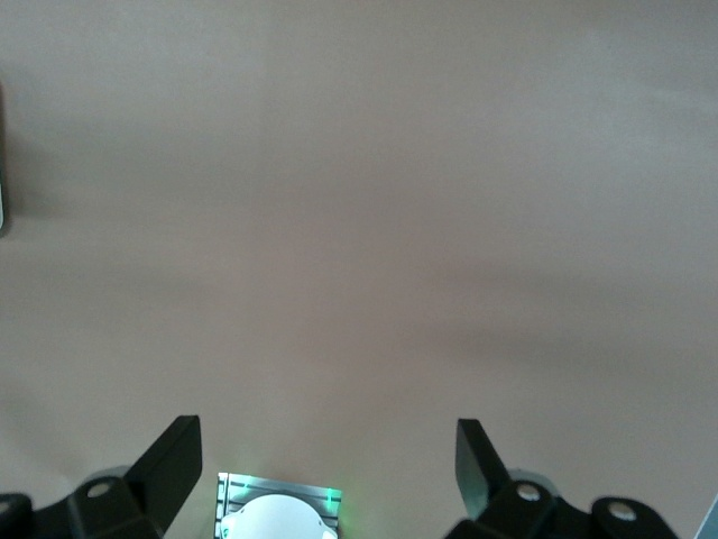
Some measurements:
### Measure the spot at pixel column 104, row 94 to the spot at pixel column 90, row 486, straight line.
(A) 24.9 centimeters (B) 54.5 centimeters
(B)

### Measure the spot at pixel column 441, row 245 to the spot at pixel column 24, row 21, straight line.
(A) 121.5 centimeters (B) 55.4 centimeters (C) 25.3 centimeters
(B)

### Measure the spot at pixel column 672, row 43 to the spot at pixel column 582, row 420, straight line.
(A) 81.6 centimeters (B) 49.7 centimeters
(B)

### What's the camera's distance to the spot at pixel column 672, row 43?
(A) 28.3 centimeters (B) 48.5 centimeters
(B)

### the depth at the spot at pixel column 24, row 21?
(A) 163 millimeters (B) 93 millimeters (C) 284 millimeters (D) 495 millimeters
(D)

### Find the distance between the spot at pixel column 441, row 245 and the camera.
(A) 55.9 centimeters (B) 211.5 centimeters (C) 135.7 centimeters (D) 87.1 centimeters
(A)

